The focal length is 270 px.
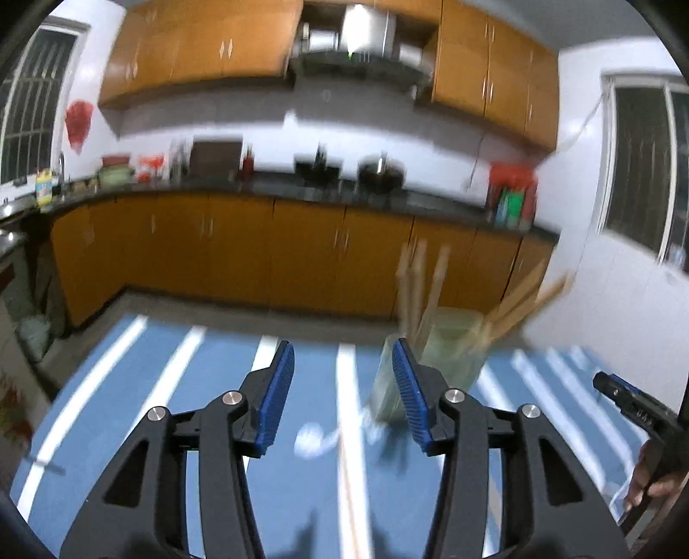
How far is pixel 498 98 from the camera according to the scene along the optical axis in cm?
127.2

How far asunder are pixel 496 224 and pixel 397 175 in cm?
73.0

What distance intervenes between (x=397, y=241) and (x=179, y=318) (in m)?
1.396

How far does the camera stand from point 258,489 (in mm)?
208

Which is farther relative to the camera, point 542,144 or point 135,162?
point 135,162

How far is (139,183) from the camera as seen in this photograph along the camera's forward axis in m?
1.352

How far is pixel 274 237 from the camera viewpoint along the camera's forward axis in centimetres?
141.3

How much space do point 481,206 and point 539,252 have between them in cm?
65.2

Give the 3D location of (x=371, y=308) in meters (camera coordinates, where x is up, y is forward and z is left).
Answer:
(-0.183, 1.638, -0.172)

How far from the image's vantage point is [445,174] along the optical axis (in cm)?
185.0

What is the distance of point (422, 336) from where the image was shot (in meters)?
0.234

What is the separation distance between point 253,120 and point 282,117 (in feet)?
0.717

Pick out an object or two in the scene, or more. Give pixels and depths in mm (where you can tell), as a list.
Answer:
- pale green perforated holder (448,356): 262 mm
- blue striped tablecloth (206,395)

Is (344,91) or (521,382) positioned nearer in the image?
(521,382)

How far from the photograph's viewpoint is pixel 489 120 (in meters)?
1.395

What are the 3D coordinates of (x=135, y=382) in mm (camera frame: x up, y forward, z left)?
(-154, 283, 311)

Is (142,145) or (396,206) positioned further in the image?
(142,145)

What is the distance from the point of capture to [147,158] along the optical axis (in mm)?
1559
